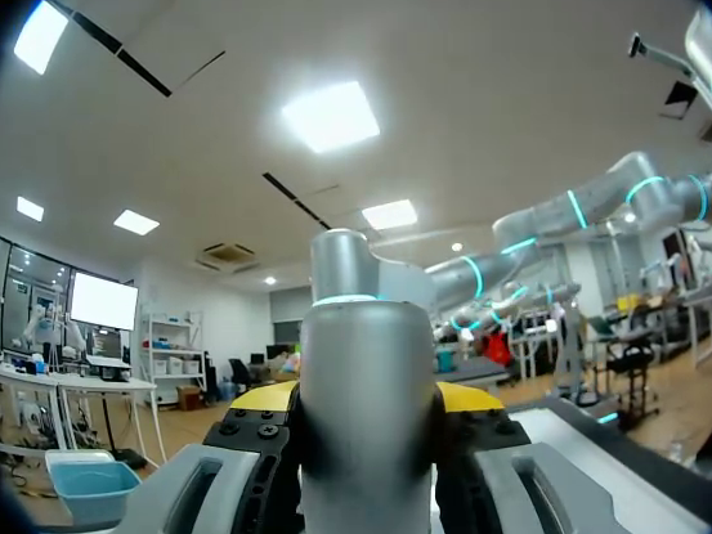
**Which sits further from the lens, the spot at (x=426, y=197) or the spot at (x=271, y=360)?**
spot at (x=271, y=360)

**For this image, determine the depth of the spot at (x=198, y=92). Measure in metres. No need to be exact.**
1.4

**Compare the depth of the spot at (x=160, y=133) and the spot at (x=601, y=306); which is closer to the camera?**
spot at (x=160, y=133)

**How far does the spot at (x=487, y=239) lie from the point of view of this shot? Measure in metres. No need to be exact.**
4.3

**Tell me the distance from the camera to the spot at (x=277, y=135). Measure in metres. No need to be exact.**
2.0

